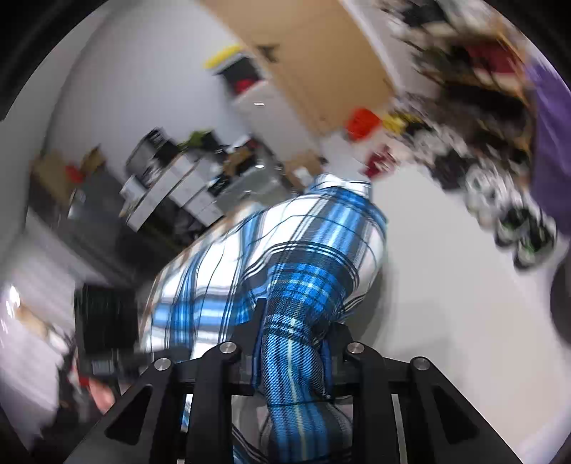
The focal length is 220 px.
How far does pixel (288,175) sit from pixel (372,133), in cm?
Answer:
Just about 65.8 centimeters.
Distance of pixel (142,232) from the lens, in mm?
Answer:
Approximately 2057 millimeters.
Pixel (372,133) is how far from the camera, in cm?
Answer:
Approximately 129.7 centimeters.
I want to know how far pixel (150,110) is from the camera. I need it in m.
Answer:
1.475 meters or so.
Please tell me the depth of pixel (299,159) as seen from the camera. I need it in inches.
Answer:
Roughly 54.3 inches from the viewpoint.
